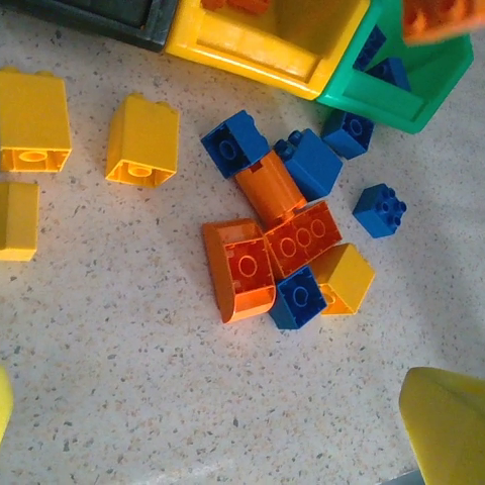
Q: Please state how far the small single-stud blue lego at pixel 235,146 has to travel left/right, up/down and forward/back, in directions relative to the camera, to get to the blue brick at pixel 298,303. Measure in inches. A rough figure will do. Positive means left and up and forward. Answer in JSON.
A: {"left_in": -2, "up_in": -4, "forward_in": 0}
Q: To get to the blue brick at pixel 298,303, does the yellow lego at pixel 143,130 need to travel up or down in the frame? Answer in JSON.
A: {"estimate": "down"}
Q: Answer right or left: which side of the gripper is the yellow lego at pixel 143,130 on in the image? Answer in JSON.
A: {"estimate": "left"}
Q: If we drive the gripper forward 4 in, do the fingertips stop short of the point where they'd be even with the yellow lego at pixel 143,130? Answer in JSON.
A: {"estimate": true}
